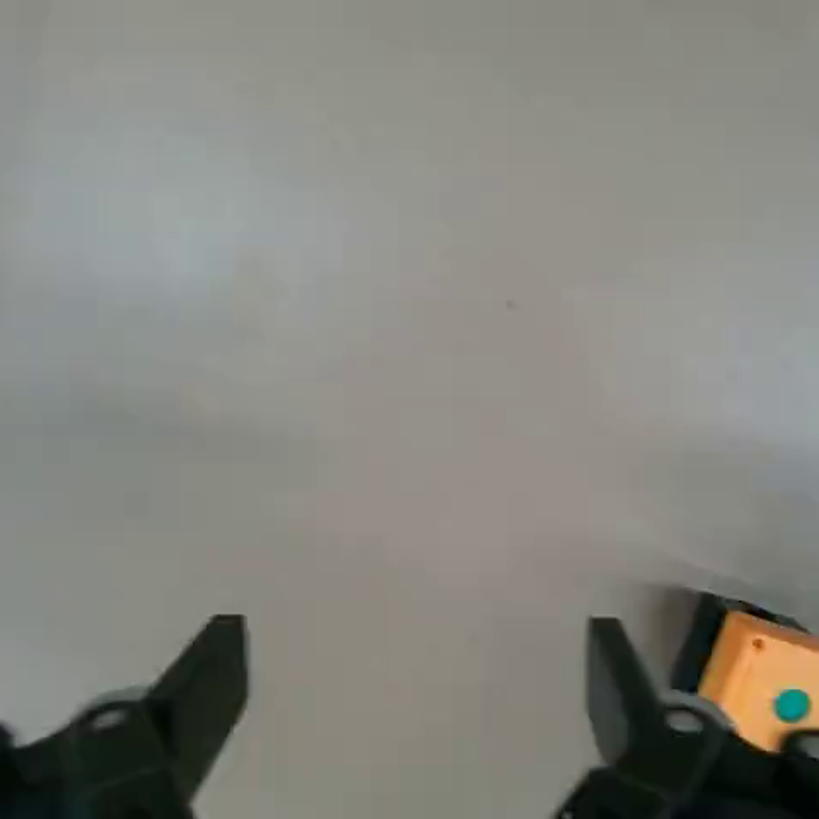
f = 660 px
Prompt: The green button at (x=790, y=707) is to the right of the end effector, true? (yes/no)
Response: yes

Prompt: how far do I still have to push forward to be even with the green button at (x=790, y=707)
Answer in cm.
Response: about 21.1 centimeters

